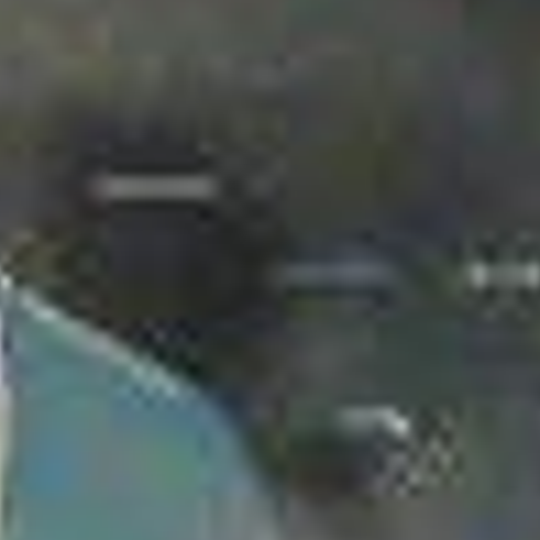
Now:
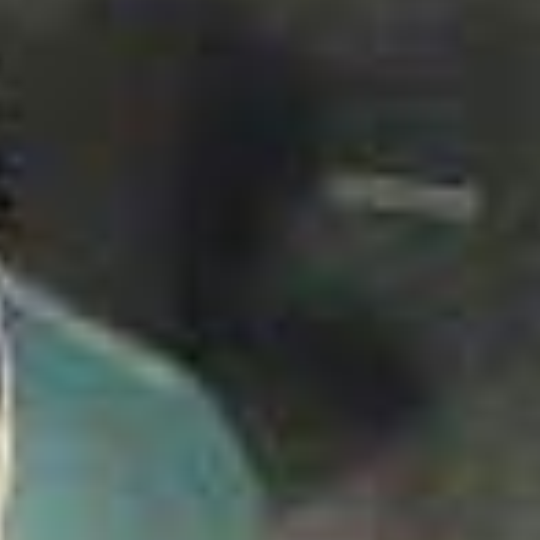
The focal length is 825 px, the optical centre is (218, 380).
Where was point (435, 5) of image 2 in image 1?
[207, 52]
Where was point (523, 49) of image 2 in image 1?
[280, 75]
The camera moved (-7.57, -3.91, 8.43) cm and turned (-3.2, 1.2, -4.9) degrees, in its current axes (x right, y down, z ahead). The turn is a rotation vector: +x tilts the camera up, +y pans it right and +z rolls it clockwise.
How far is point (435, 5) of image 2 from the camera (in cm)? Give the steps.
In image 1: (207, 52)
Lens distortion: too large to triangulate
Depth by eye: about 27.3 cm
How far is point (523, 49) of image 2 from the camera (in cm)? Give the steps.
In image 1: (280, 75)
Lens distortion: too large to triangulate
Depth by eye: about 27.4 cm
